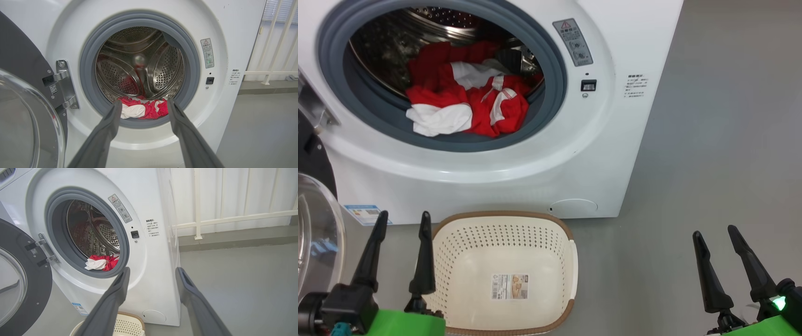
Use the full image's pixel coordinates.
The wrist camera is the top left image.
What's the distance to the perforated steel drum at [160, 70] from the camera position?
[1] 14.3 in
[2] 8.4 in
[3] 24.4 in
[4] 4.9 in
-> [3]
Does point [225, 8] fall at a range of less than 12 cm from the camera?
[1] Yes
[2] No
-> [2]
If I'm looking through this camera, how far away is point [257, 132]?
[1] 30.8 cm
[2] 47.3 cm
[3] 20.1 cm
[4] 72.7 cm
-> [4]
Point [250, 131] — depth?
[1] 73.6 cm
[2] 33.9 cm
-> [1]
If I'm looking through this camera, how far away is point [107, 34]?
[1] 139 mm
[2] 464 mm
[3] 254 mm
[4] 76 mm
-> [3]
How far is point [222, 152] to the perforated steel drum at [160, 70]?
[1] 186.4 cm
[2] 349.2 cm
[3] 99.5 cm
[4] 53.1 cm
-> [4]
